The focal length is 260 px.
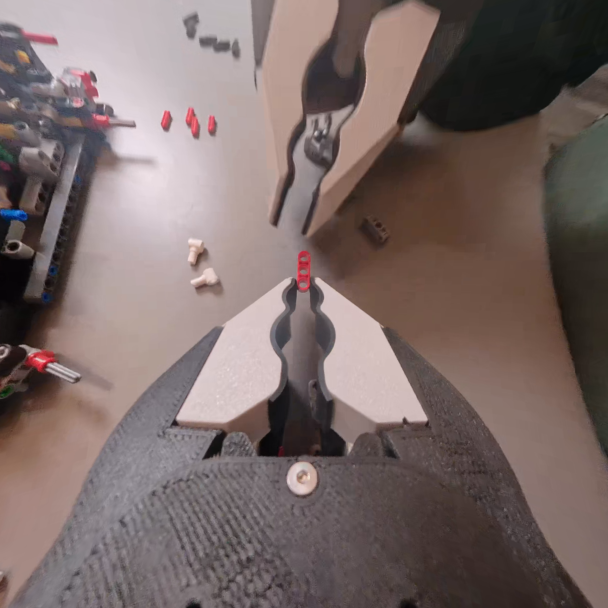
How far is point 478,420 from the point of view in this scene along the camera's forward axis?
2.56 inches

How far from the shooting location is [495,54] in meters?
0.216

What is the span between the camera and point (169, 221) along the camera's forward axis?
0.171 m

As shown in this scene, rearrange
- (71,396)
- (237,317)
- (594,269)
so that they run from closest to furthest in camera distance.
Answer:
(237,317) < (71,396) < (594,269)

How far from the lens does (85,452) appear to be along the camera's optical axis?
127 millimetres

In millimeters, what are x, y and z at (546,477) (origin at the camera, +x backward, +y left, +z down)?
(-154, -146, 105)

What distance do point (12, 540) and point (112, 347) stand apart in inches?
3.49

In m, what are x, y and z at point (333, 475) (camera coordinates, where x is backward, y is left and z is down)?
(-0.051, -0.006, 0.034)

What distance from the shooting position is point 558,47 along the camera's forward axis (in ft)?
0.699

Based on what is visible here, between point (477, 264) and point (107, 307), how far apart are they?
0.254 metres

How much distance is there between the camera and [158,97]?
203mm

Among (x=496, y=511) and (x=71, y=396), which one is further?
(x=71, y=396)

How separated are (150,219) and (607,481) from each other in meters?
0.335

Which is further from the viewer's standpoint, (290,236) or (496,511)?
(290,236)

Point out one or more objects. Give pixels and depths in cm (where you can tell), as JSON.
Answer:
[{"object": "small grey brick", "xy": [376, 227], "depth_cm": 18.4}, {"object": "long partly built lego model", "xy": [42, 154], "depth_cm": 14.7}, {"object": "small red three-hole lego beam", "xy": [303, 270]}, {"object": "counter", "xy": [427, 296], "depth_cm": 18.2}]

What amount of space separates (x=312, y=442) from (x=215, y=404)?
9.4cm

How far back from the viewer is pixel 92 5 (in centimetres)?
22.3

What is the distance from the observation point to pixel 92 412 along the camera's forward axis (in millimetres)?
132
